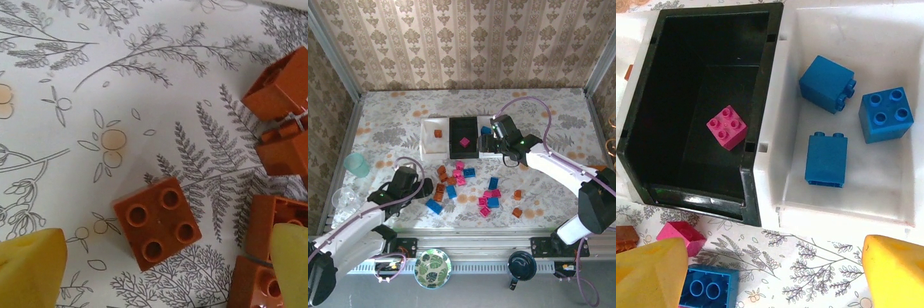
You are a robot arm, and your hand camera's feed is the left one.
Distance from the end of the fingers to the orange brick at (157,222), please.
That's about 3.0 centimetres.
